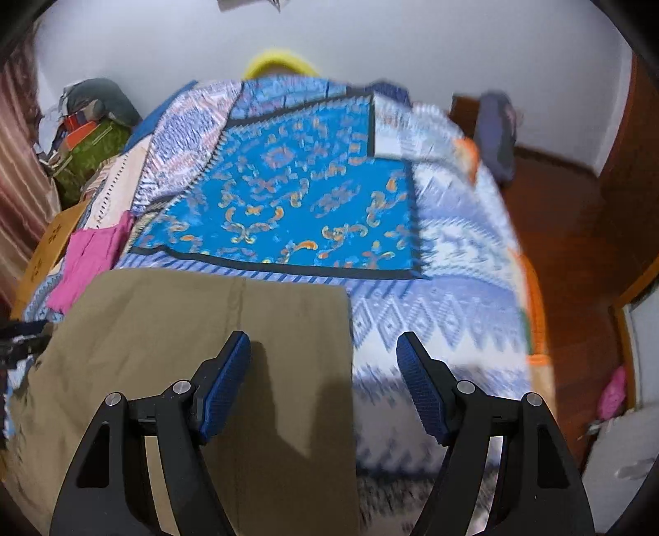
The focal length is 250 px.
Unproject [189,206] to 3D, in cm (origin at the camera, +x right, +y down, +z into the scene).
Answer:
(-13.1, -6.7, 22.2)

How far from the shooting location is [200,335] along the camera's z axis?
0.413ft

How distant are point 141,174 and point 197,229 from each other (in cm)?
31.3

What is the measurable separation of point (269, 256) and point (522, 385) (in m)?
0.189

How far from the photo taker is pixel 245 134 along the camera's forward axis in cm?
32.5

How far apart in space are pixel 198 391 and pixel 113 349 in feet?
0.329

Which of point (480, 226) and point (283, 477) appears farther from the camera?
point (480, 226)

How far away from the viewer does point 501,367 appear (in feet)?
0.360

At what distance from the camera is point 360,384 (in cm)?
12.1

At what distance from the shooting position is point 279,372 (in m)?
0.117

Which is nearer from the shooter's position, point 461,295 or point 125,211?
point 461,295

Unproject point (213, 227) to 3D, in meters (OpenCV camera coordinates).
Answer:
(-0.091, -0.039, 0.198)

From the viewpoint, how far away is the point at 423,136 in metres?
0.230

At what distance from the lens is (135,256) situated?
0.180 meters

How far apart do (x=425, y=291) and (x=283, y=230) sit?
4.38 inches

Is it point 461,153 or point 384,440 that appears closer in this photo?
point 384,440

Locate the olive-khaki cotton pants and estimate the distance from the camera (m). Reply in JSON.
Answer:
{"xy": [205, 322], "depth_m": 0.131}

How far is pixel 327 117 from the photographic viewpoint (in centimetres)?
27.9
